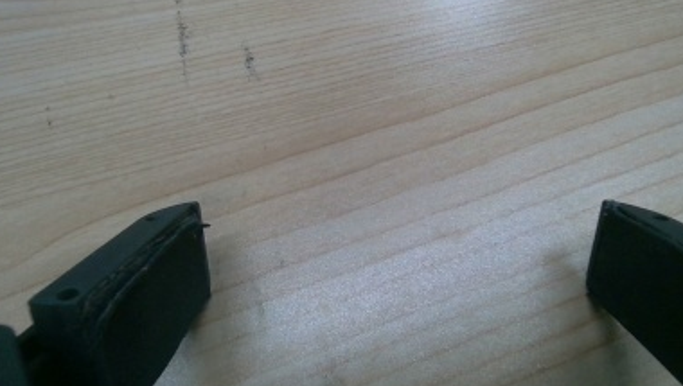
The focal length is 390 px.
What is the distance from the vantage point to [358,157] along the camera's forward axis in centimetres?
11.3

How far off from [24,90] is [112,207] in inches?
2.30

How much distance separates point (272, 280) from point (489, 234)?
0.057 m

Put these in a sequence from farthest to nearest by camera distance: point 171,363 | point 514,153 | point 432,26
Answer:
1. point 432,26
2. point 514,153
3. point 171,363

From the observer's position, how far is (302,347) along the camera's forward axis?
0.091m

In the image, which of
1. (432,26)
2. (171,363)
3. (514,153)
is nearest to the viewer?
(171,363)

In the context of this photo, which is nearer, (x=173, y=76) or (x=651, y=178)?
(x=651, y=178)

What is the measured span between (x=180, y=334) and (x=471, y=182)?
0.080 meters

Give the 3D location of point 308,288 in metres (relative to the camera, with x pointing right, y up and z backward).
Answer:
(-0.008, -0.024, -0.097)

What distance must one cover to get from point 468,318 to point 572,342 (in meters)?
0.024

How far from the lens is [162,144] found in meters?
0.118

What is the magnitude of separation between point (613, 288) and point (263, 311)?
0.077m

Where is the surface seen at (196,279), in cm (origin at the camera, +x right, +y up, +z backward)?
(-3.0, -1.8, -8.1)

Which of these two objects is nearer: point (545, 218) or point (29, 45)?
point (545, 218)

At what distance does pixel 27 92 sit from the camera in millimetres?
130

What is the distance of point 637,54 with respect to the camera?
125 millimetres

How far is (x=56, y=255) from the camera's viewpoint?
0.104 m

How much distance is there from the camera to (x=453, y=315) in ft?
0.302

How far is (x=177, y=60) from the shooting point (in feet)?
0.436

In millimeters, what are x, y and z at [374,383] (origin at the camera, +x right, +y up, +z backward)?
(7, -43, -87)

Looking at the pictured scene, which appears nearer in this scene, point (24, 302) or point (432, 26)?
point (24, 302)

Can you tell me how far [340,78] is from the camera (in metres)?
0.126
